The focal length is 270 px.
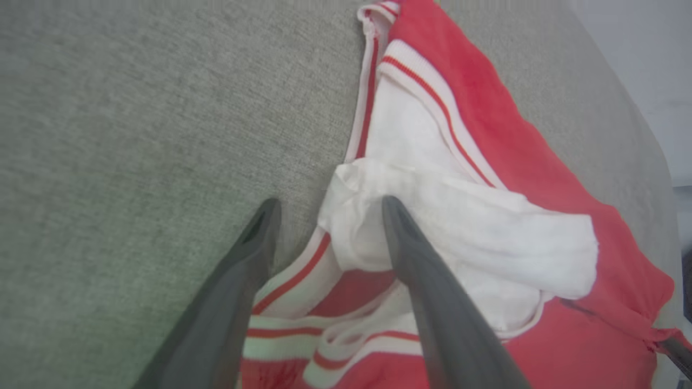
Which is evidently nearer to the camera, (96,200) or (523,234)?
(96,200)

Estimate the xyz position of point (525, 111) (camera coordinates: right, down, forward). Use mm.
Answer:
(127, -52, 183)

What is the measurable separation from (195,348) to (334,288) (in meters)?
0.061

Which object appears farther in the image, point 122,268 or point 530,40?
point 530,40

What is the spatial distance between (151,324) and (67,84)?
3.21 inches

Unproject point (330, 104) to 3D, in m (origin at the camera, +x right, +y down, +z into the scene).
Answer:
(-0.006, -0.036, 0.117)

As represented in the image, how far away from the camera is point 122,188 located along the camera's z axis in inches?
3.28

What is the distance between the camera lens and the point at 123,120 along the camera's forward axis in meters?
0.085

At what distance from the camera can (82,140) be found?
0.263ft

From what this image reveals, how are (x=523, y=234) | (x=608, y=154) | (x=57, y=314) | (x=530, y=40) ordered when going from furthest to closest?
(x=608, y=154) → (x=530, y=40) → (x=523, y=234) → (x=57, y=314)

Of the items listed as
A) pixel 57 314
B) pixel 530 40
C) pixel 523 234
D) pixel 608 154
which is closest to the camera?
pixel 57 314

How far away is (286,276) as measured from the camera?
102 millimetres

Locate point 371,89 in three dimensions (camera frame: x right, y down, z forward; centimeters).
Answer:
(1.3, -4.6, 12.5)

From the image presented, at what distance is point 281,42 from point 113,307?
4.46 inches

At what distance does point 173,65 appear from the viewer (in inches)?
3.65

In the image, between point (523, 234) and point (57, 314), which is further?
point (523, 234)

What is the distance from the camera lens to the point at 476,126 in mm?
153

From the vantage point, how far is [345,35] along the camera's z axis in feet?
0.408

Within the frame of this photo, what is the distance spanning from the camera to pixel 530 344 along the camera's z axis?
0.167 metres

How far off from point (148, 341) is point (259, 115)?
0.086 m

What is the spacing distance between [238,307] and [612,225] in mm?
288

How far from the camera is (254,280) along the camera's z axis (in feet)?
0.251

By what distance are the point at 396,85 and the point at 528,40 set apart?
6.48 inches
